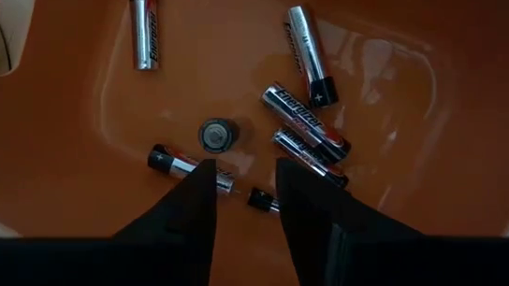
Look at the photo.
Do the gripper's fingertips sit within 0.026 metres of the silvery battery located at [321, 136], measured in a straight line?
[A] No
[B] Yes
A
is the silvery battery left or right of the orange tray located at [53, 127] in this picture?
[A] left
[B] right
B
